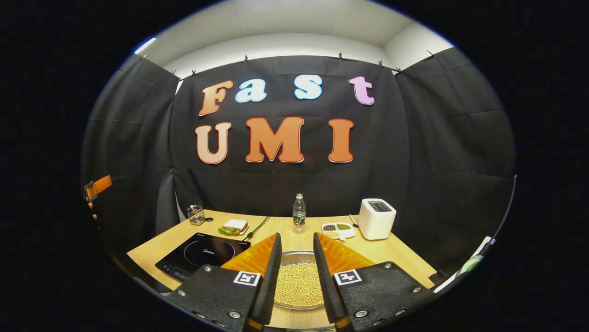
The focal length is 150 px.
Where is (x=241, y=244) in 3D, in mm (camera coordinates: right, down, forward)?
(-193, 301, 439)

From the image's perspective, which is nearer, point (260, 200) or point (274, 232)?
point (274, 232)

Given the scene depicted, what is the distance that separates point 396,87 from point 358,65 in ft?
1.207

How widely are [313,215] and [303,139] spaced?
53.2 cm

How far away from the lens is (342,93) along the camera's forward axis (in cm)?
82.7

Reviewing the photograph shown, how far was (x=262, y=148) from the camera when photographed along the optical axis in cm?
83.8

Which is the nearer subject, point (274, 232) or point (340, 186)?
point (274, 232)

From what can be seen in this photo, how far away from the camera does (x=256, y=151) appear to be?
83.5cm

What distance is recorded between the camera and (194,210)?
577 millimetres

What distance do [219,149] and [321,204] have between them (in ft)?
2.450

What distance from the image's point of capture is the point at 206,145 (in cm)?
84.6

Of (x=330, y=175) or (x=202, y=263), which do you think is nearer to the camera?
(x=202, y=263)

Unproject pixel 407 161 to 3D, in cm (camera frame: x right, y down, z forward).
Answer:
(78.6, -6.2, 82.8)

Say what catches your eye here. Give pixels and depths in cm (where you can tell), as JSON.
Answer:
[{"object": "divided bean dish", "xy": [337, 229], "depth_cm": 61.0}, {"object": "glass holder", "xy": [196, 214]}, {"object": "white toaster", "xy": [376, 218], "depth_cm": 46.8}, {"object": "water bottle", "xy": [299, 213]}, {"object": "sandwich plate", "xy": [233, 227], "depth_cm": 56.5}, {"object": "shallow metal pot", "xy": [298, 283]}]

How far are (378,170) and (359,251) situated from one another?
2.010ft

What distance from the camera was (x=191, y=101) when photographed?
84.2 centimetres

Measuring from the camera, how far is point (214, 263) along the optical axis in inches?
12.16

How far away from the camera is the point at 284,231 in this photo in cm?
63.6
